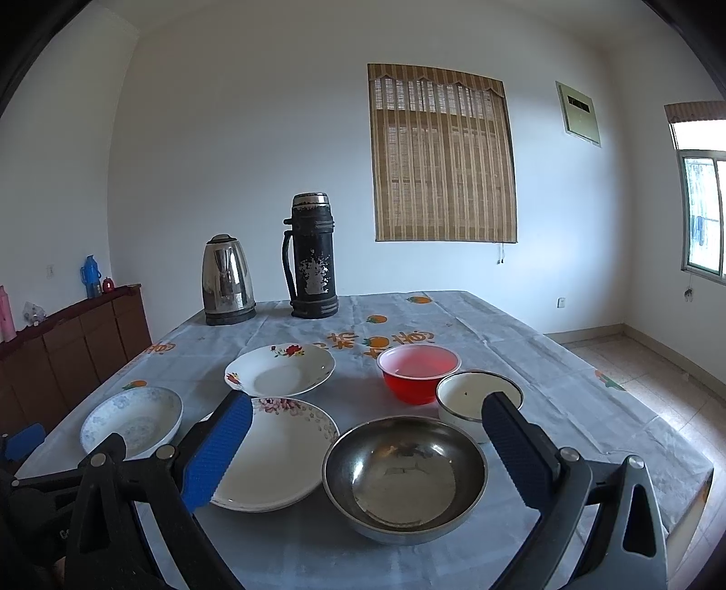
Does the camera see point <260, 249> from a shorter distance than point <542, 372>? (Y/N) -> N
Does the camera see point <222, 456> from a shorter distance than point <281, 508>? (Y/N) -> Y
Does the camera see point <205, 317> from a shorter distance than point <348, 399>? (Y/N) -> N
